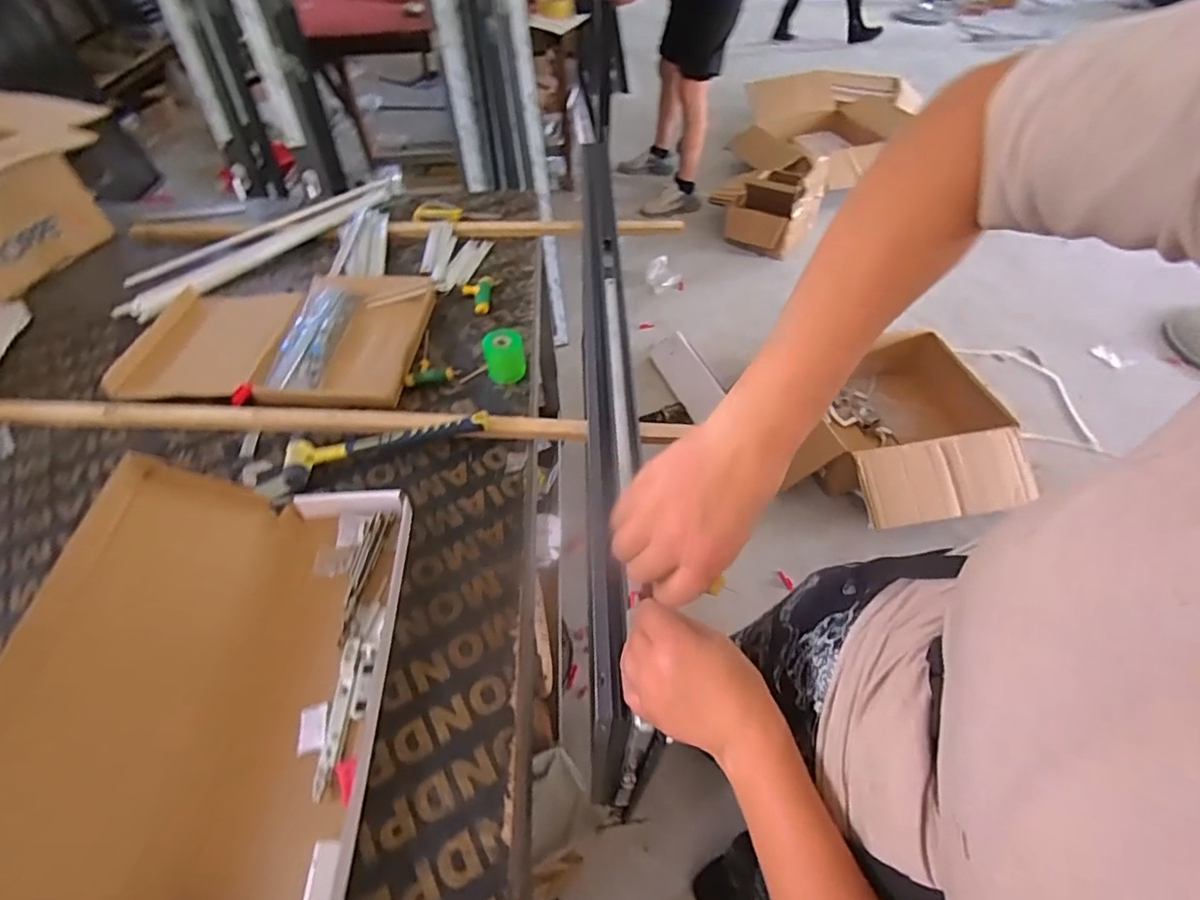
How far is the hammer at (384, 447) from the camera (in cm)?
71.8
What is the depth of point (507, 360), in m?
0.789
